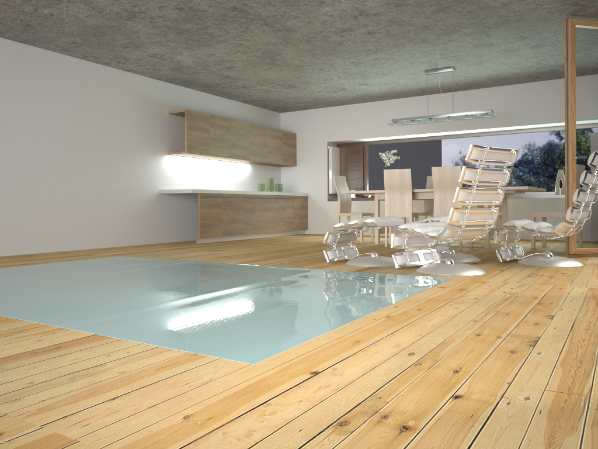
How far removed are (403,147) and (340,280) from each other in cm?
638

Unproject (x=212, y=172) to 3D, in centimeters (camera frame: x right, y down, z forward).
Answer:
(-147, -61, 879)

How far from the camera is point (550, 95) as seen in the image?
26.0 ft

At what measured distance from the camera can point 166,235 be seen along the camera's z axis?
7.90 meters

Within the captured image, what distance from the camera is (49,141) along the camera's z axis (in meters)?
6.29

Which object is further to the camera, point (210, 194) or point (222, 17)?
point (210, 194)

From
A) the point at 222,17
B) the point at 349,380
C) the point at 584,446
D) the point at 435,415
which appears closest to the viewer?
the point at 584,446

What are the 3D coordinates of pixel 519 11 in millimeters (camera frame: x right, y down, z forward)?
(2187, -1952, 5136)

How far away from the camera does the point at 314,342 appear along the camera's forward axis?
2015 mm

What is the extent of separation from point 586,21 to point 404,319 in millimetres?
4456

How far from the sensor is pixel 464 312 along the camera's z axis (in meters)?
2.57

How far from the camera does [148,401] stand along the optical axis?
1.41 meters

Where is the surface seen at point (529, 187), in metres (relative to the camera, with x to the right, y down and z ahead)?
(2.73, -0.25, 6.12)

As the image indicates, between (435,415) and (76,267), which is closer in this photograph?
(435,415)

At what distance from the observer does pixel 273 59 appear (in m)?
6.75

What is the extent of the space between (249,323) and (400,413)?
1.15 meters

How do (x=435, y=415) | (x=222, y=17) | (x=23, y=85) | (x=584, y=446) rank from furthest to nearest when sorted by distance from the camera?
(x=23, y=85), (x=222, y=17), (x=435, y=415), (x=584, y=446)

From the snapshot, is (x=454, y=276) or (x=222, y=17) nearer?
(x=454, y=276)

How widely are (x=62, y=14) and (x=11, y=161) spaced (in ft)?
6.02

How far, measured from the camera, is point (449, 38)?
5.93 meters

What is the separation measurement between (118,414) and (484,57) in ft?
21.5

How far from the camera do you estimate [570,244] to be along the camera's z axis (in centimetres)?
524

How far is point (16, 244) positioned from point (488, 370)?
5756 mm
